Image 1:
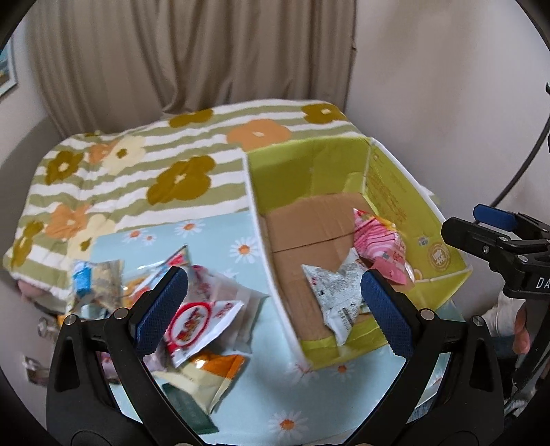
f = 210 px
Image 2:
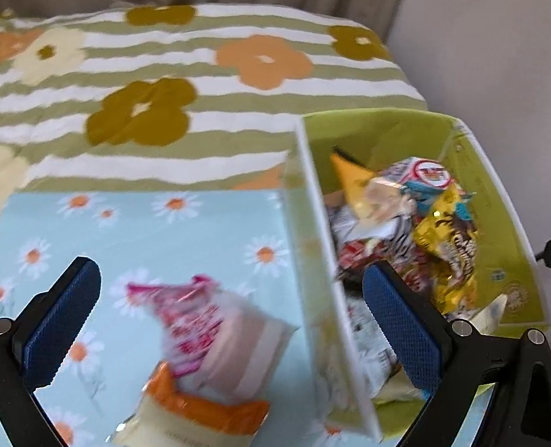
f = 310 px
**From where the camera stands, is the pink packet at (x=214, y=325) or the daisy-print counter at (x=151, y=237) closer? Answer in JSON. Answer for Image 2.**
{"result": "pink packet"}

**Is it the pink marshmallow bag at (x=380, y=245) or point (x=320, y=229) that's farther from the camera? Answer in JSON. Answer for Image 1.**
{"result": "point (x=320, y=229)"}

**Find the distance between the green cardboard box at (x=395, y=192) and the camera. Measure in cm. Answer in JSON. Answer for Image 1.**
{"result_cm": 32.3}

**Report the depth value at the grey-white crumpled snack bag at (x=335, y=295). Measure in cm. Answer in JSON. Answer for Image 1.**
{"result_cm": 22.6}

